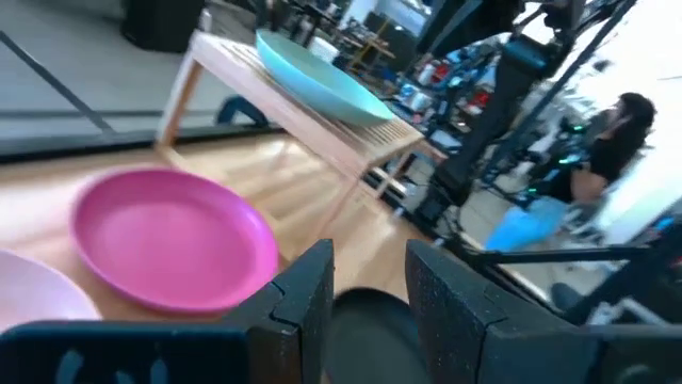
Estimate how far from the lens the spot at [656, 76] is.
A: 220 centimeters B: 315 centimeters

B

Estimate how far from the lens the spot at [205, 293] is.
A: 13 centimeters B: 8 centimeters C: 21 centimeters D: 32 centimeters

D

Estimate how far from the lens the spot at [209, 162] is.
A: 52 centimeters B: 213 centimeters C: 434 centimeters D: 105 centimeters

A

